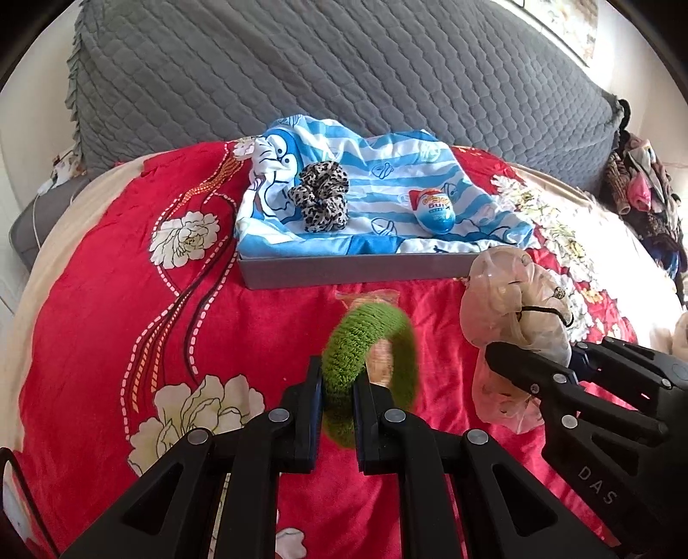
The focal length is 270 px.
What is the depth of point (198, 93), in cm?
40.0
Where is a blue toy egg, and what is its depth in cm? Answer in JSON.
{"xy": [434, 210], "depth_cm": 27.5}
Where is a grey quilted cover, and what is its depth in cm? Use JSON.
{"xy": [344, 77], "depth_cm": 45.6}
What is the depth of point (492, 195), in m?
0.389
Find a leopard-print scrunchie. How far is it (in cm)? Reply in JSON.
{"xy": [319, 195], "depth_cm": 29.8}
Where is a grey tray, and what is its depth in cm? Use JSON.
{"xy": [344, 270], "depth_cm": 24.0}
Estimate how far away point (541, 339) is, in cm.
10.0
